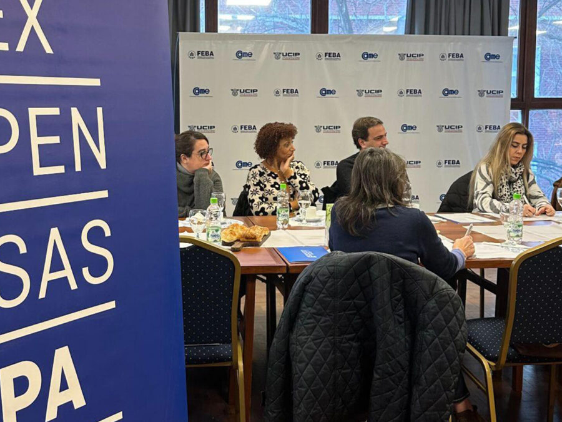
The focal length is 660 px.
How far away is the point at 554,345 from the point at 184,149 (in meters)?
2.39

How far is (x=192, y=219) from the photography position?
10.1 ft

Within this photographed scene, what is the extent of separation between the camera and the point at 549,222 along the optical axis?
3.53 metres

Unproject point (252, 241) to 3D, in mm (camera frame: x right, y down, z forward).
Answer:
(-124, 133, 2879)

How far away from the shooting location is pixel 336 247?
7.90 feet

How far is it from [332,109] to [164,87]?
5.01m

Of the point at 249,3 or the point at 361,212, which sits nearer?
the point at 361,212

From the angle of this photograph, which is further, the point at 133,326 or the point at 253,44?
the point at 253,44

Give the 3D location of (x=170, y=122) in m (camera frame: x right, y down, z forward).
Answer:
(-0.20, -0.16, 1.19)

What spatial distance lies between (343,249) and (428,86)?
4206mm

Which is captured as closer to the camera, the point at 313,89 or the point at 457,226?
the point at 457,226

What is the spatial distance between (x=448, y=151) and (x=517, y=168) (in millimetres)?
2311

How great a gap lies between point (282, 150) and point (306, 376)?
8.35ft

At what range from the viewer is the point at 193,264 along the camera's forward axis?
221 cm

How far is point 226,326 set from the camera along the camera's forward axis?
7.62ft

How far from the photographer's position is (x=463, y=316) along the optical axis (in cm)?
176

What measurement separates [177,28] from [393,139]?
91.7 inches

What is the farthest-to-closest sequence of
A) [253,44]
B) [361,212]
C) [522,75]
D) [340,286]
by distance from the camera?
[522,75] → [253,44] → [361,212] → [340,286]

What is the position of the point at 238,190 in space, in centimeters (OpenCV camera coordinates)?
(-39, -19, 601)

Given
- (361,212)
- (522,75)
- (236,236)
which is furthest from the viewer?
(522,75)

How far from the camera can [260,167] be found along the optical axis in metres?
4.18

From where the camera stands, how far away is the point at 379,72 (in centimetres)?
612

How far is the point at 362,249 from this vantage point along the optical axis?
7.57 feet
